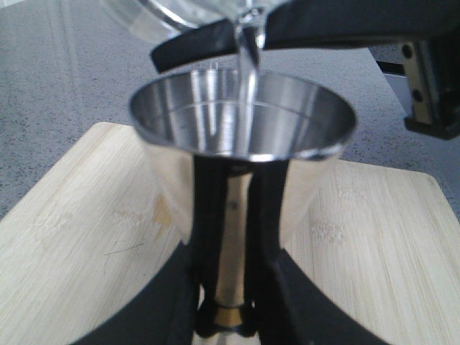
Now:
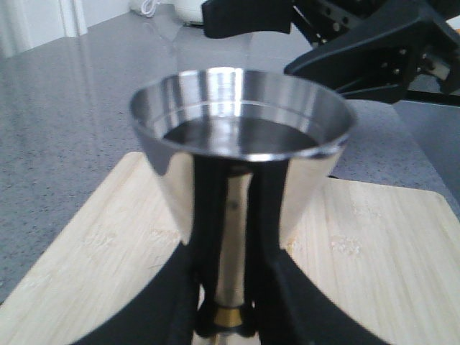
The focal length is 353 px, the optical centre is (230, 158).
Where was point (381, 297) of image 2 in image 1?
[361, 290]
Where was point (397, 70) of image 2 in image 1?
moved
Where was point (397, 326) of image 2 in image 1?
[377, 324]
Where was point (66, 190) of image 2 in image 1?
[25, 163]
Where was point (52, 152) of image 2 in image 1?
[15, 120]
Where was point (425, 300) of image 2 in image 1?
[410, 294]
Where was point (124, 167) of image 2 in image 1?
[90, 139]
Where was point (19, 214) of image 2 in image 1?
out of view
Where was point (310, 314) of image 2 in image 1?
on the gripper
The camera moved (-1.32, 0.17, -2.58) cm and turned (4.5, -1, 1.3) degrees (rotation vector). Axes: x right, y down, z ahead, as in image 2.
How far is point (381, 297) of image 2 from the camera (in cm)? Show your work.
Same point in image 1: (361, 290)
Lens distortion: small
Corrected for the turn = (361, 290) rotated by (-4.5, 1, -1.3) degrees = (376, 320)
Parallax in y = 320 − 297 = 23 px
Pixels from centre = 320 − 158 = 162 px
Depth = (focal length × move down − pixels from centre × move ahead) / parallax = (353 × 0.17 − 162 × (-2.58)) / 23 = (60.01 − (-417.96)) / 23 = 477.97 / 23 = 20.8 cm
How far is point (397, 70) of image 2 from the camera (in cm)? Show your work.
Same point in image 1: it moved, so can't triangulate
Depth by eye ≈ 19.1 cm
